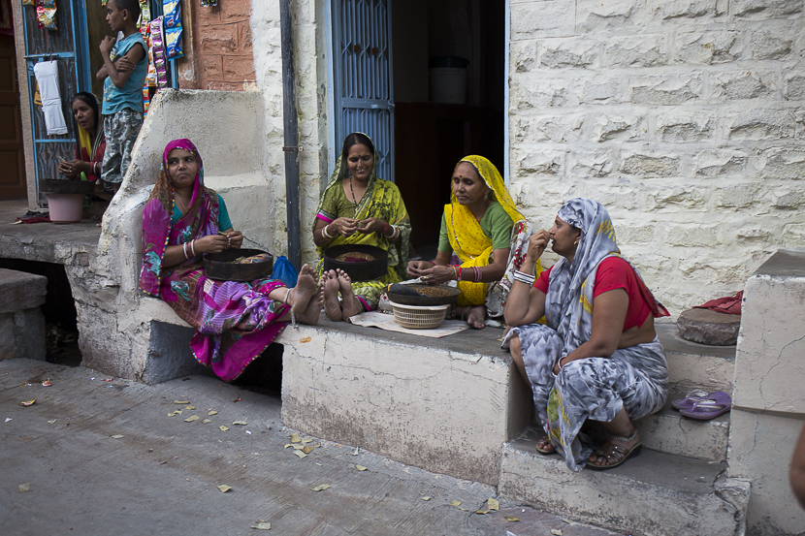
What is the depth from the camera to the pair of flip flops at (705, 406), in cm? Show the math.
Edges: (672, 402), (730, 406)
Actual span across the line of sight ~ 26.5 cm
Span in the image = sqrt((730 - 672)**2 + (406 - 402)**2) = 58 px
Focal length ~ 670 px
Distance from the camera = focal length * actual span / span in the image = 670 * 26.5 / 58 = 306.1 cm
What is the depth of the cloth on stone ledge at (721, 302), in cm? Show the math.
Edges: (692, 306), (740, 312)
Actual span across the line of sight ~ 25.4 cm
Span in the image = sqrt((740 - 692)**2 + (312 - 306)**2) = 48 px
Distance from the camera = focal length * actual span / span in the image = 670 * 25.4 / 48 = 354.5 cm
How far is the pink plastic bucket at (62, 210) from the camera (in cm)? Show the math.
Edges: (45, 196), (84, 196)
Actual span across the line of sight ~ 34.7 cm
Span in the image = 84 - 45 = 39 px
Distance from the camera = focal length * actual span / span in the image = 670 * 34.7 / 39 = 596.1 cm
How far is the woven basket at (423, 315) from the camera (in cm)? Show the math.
Edges: (390, 302), (449, 305)
Actual span across the line of sight ~ 32.7 cm
Span in the image = sqrt((449 - 390)**2 + (305 - 302)**2) = 59 px
Distance from the camera = focal length * actual span / span in the image = 670 * 32.7 / 59 = 371.3 cm
